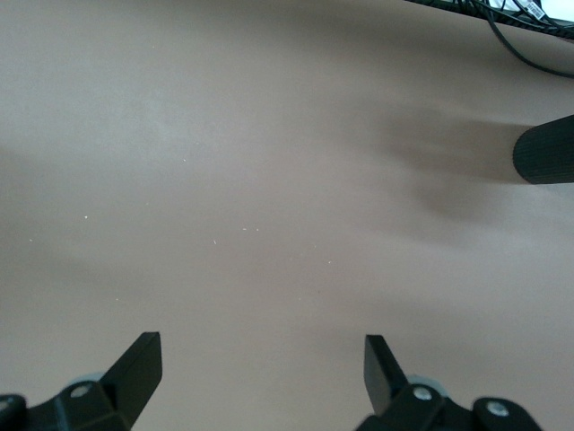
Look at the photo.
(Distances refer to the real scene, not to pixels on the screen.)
Query: What is the Euclidean distance between the spot at column 319, row 175 and the spot at column 243, row 224?
Result: approx. 14.9cm
Query: Camera distance of the spot at column 180, row 160?
Result: approx. 56.9cm
Query: Distance of the spot at column 477, row 189 from the lens?
Result: approx. 56.9cm
Query: In this picture, how far from the camera is the spot at column 330, row 344?
Result: approx. 58.7cm
Query: How long would a straight line from the spot at column 180, row 160 to the spot at column 330, row 344 be?
Result: approx. 39.6cm
